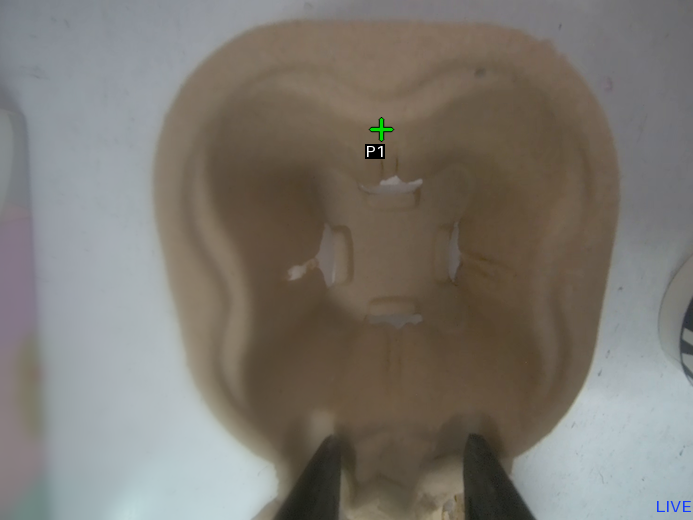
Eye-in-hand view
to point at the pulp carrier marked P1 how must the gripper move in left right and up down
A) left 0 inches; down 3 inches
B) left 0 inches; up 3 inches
B
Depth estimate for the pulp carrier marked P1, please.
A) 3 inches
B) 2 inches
A
